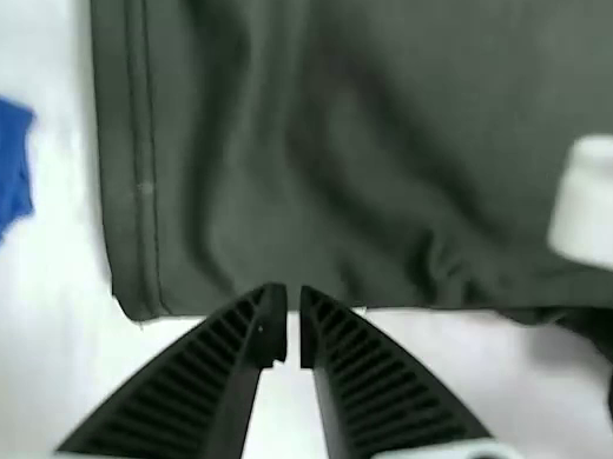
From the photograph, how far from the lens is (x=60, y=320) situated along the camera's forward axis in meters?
0.223

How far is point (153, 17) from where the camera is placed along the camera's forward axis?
183mm

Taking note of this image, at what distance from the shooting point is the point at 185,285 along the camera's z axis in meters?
0.198

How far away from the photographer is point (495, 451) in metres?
0.077

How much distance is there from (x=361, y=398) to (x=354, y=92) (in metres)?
0.129

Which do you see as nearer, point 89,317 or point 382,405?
point 382,405

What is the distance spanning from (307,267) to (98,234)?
8.5cm

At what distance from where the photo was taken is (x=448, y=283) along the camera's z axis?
0.673 feet

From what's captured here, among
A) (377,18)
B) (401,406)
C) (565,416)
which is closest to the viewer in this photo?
(401,406)

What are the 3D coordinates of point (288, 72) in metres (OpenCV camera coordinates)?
(-0.007, -0.056, 0.190)

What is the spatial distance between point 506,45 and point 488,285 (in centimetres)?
9.1

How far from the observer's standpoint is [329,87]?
193mm

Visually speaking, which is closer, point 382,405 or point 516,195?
point 382,405

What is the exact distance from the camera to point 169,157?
0.191 metres

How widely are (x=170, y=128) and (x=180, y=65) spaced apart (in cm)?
2.2

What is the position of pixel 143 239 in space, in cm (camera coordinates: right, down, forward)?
(-5.9, 0.4, 19.4)

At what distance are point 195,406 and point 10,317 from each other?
16.7 centimetres

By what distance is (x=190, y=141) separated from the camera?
0.191 metres

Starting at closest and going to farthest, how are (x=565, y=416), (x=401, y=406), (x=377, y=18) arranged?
(x=401, y=406)
(x=377, y=18)
(x=565, y=416)

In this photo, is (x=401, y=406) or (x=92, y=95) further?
(x=92, y=95)

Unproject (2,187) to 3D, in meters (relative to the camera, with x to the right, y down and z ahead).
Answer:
(-0.110, -0.015, 0.194)

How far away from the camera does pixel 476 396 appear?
23.4 cm

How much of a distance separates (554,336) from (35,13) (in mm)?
238
